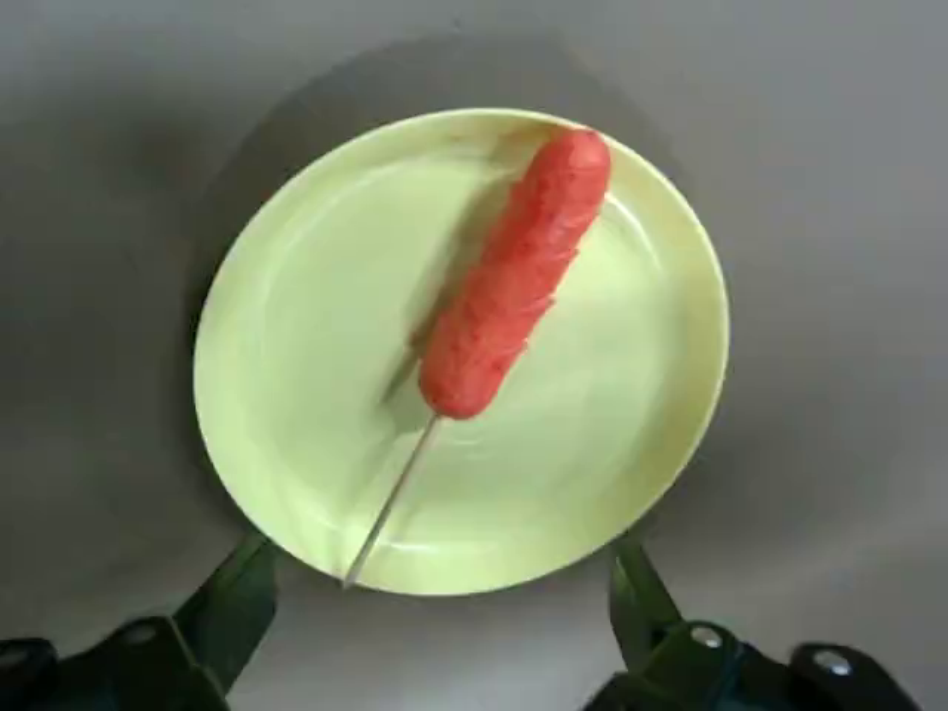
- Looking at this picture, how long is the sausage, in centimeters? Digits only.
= 9.5
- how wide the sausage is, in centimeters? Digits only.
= 2.4
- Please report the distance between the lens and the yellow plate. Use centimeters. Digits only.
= 19.3
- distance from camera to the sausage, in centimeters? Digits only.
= 16.7
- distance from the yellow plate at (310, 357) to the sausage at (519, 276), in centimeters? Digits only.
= 7.6
